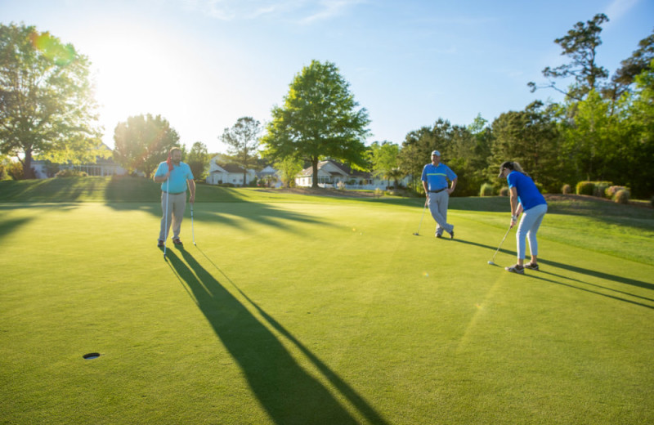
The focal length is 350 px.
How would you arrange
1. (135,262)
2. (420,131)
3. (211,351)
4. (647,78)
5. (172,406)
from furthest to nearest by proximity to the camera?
(420,131)
(647,78)
(135,262)
(211,351)
(172,406)

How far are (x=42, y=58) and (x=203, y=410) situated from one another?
169 feet

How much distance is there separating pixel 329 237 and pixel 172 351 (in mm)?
6792

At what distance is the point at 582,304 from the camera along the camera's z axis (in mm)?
4953

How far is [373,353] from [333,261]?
373 centimetres

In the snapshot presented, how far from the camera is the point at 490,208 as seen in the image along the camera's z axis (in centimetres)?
2973

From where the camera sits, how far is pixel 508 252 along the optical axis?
8.75m

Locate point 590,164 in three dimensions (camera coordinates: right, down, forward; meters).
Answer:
(31.15, -5.65, 40.94)

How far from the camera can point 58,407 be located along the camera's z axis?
243 cm

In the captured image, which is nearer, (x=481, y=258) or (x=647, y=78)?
(x=481, y=258)

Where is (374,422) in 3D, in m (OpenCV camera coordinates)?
(0.33, 1.45, 2.40)

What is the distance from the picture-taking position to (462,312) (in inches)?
175

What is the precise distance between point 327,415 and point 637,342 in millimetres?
3634

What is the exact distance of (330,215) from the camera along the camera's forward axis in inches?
630

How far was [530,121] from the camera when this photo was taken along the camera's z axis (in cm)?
3728

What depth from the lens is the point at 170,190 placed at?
27.5 feet

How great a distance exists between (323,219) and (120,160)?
68038 millimetres

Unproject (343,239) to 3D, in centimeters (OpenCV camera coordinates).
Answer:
(47, 74, 964)

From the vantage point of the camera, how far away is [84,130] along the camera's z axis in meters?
42.1

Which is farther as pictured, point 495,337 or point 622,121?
point 622,121

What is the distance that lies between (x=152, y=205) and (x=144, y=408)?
20301 millimetres

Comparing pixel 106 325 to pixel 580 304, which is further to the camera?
pixel 580 304

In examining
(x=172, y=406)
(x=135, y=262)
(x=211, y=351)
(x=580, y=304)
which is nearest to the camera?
(x=172, y=406)
